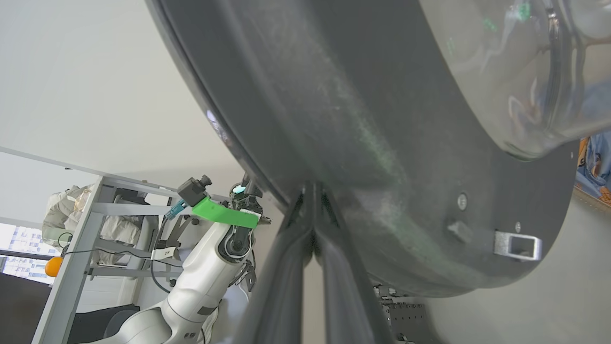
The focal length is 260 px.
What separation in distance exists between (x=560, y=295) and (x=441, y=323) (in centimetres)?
20.9

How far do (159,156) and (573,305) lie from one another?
124.0 cm

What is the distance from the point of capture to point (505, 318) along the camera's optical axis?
1.504 feet

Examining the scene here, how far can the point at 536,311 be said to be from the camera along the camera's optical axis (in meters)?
0.43

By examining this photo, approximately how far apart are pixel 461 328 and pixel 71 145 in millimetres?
1301

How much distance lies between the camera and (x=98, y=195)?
3.257ft

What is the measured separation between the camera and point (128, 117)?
91.4cm

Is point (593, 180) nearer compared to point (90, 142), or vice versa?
point (593, 180)

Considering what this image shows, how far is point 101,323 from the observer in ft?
3.82

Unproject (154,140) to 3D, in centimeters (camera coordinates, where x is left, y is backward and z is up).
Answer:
(58.6, -100.0, 12.1)

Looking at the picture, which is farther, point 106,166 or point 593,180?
point 106,166

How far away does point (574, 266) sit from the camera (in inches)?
16.23

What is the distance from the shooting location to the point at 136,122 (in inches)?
36.81

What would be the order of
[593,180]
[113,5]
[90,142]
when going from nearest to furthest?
[593,180] < [113,5] < [90,142]

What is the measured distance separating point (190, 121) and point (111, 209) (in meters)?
0.48

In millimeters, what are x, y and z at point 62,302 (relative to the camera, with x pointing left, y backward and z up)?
(710, -736, -380)

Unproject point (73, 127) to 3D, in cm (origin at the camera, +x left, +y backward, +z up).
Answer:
(82.1, -89.2, 15.7)

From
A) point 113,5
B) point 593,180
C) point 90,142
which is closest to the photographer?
point 593,180

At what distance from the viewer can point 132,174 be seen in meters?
1.09

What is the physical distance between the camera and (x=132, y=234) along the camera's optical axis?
5.782ft

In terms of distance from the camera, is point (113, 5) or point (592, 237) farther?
point (113, 5)

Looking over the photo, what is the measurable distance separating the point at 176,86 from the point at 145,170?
0.43 m

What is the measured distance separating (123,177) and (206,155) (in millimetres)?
376
